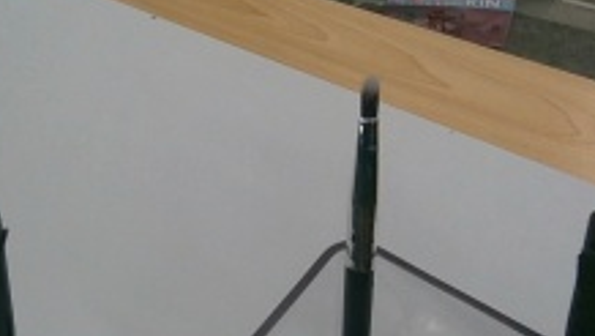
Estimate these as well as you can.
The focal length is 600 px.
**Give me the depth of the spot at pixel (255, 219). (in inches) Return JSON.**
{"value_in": 10.3}

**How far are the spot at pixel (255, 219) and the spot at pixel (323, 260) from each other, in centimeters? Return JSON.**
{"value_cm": 14.1}

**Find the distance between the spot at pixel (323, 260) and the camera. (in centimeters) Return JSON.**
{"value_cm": 12.3}

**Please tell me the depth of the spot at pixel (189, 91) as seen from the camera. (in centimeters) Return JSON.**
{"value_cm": 32.4}

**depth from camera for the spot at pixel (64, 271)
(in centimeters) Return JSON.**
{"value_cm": 24.2}

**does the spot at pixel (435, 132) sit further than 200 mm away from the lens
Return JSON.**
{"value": true}

